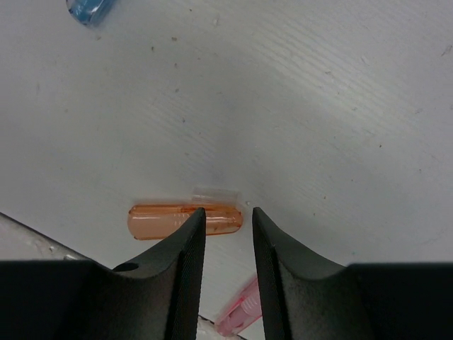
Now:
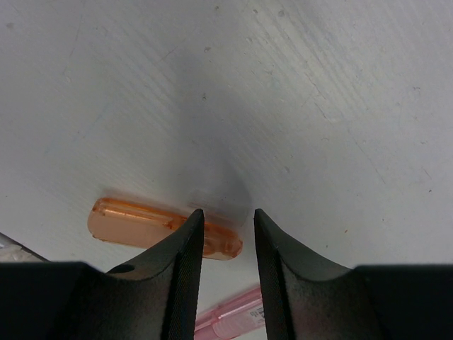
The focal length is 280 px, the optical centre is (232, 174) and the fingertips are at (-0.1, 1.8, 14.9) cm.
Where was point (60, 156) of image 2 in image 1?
[104, 184]
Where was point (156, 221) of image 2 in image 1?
[173, 213]
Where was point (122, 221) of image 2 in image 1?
[150, 219]
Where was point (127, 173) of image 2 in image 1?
[148, 184]
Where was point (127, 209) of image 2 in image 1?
[151, 209]
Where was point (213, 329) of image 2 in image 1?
[242, 308]
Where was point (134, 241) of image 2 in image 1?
[161, 235]
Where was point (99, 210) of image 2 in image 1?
[133, 214]
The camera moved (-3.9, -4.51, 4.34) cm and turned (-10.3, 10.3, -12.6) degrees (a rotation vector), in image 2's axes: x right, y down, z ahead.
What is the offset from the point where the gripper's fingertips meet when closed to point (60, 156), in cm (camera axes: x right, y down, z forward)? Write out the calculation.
Same point in image 1: (104, 184)
Lens distortion: small
With the camera's turn undone = (104, 184) rotated by (10.3, -10.3, 12.6) degrees = (41, 94)
Parallax in y = 94 - 156 = -62 px
Pixels from centre = 94 - 174 = -80 px
Depth = (focal length × move down - pixels from centre × move ahead) / parallax = (280 × (-4.51) - (-80) × 4.34) / (-62) = (-1262.8 - (-347.2)) / (-62) = -915.6 / (-62) = 14.8 cm
Right of the camera ≈ -9.3 cm
Down from the camera ≈ -1.0 cm
Offset = (right, down, depth) - fingertips = (-9.3, -1.0, 14.8) - (-0.1, 1.8, 14.9) = (-9.2, -2.8, -0.1) cm
If I closed now, would that point be between the fingertips? no
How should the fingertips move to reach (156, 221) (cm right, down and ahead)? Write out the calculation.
Same point in image 1: (173, 213)
Lens distortion: small
With the camera's turn undone = (173, 213) rotated by (10.3, -10.3, 12.6) degrees = (116, 143)
Parallax in y = 143 - 221 = -78 px
Pixels from centre = 143 - 174 = -31 px
Depth = (focal length × move down - pixels from centre × move ahead) / parallax = (280 × (-4.51) - (-31) × 4.34) / (-78) = (-1262.8 - (-134.54)) / (-78) = -1128.26 / (-78) = 14.5 cm
Right of the camera = (x - centre x) × depth / focal length = (156 - 232) × 14.5 / 280 = -3.9 cm
Down from the camera = (y - centre y) × depth / focal length = (221 - 174) × 14.5 / 280 = 2.4 cm
Offset = (right, down, depth) - fingertips = (-3.9, 2.4, 14.5) - (-0.1, 1.8, 14.9) = (-3.8, 0.6, -0.4) cm
If I closed now, would that point be between the fingertips? maybe
